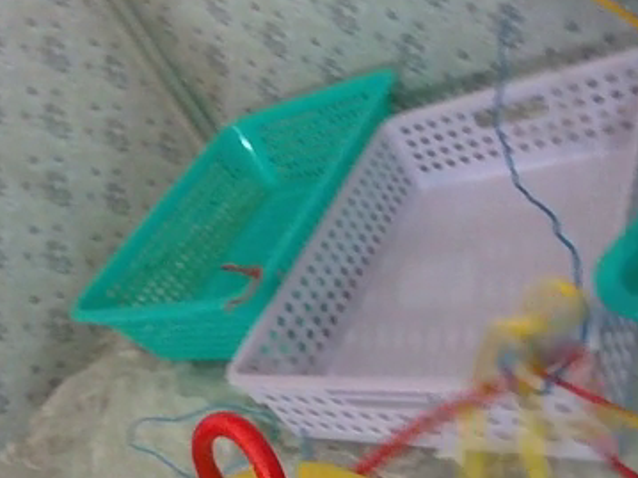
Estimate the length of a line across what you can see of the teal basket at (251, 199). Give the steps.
Actual size ≈ 36.6 cm
Opposite edges: (140, 345), (359, 76)
Apparent size = sqrt((359 - 140)^2 + (345 - 76)^2) = 347 px
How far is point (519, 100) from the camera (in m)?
0.607
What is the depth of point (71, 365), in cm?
89.1
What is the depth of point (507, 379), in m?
0.377
